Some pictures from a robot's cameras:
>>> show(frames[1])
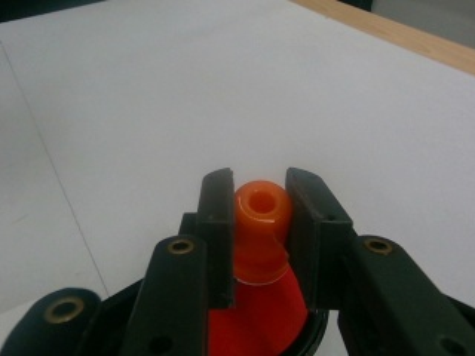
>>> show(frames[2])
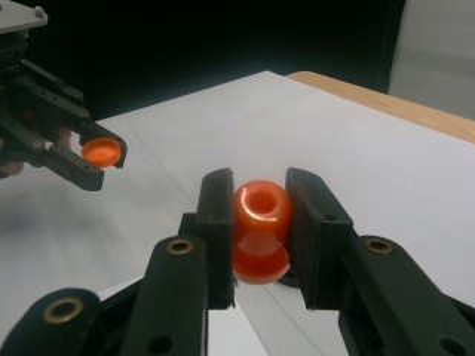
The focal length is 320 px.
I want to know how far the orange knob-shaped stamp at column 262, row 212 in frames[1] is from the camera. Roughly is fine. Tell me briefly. 0.08m.
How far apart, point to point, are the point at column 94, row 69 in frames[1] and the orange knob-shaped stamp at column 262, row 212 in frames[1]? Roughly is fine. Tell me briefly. It comes to 0.24m.
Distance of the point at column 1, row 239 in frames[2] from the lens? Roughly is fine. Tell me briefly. Roughly 0.30m.
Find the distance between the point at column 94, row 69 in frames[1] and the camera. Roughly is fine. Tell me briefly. 0.27m.
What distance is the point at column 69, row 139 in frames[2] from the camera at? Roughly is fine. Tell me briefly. Looks like 0.27m.
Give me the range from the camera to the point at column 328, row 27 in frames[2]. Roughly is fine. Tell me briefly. Somewhere near 1.19m.
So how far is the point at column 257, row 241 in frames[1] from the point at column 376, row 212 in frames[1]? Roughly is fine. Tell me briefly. approx 0.10m
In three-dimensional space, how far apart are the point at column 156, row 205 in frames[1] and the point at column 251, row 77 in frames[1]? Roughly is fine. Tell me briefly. I get 0.14m.
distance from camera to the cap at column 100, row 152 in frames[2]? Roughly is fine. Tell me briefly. Roughly 0.23m.
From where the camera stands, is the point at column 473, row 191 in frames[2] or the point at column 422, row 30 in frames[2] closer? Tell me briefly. the point at column 473, row 191 in frames[2]
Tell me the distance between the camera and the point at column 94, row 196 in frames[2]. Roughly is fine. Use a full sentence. The camera is 0.34m from the point at column 94, row 196 in frames[2].
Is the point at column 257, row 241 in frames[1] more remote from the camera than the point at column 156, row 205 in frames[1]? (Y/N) N
